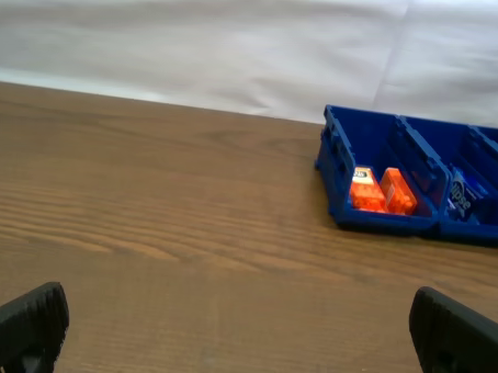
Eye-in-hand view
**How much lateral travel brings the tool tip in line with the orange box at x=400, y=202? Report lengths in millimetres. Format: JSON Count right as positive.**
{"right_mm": 160}

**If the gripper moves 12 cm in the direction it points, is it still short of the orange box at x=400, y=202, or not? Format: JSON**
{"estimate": true}

